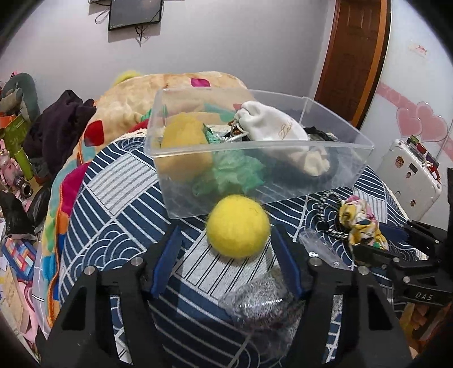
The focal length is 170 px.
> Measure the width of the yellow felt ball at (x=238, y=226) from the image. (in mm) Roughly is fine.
45
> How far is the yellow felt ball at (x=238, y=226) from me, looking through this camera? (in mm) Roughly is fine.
110
